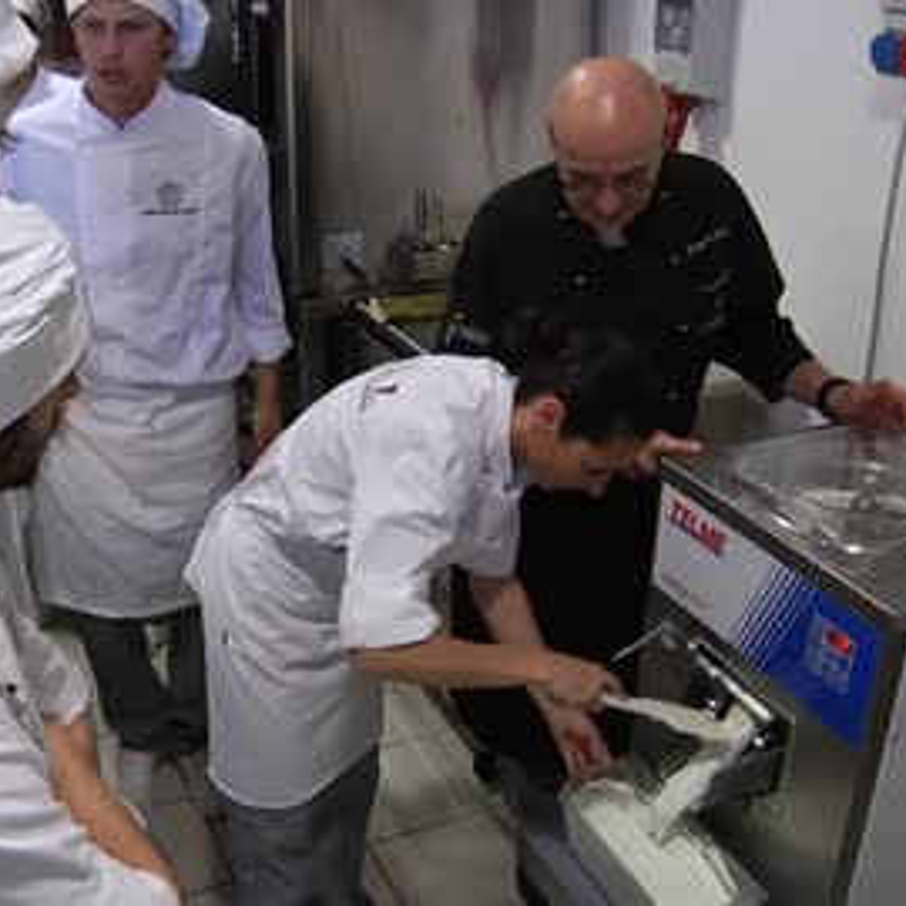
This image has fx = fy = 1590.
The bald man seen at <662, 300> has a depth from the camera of 2.68 m.
